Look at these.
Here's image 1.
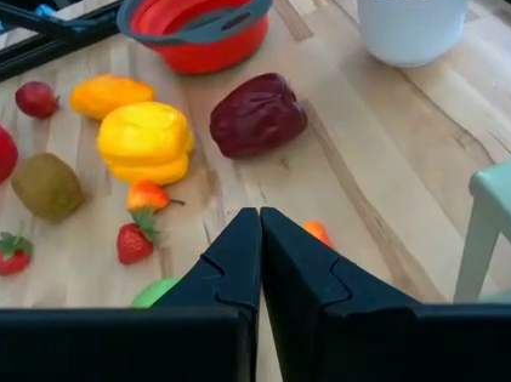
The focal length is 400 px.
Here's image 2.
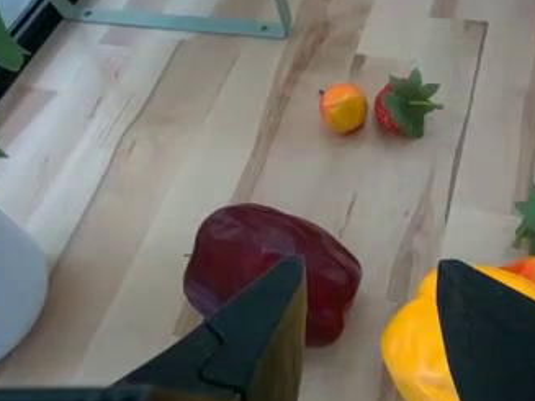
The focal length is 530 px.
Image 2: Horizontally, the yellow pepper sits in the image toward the right.
